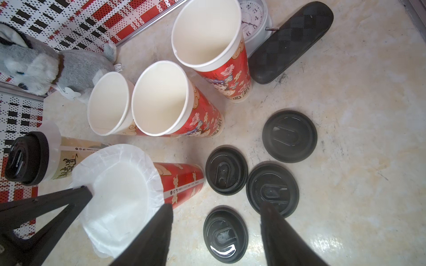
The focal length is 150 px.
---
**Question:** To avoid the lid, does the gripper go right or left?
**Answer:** Left

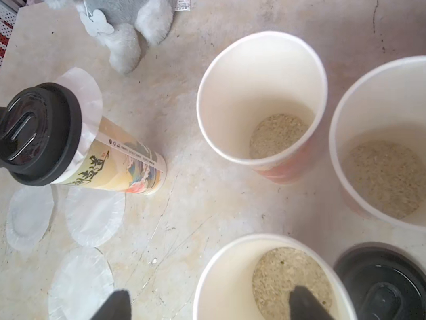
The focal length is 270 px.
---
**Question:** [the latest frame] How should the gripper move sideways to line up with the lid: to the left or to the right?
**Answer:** Right

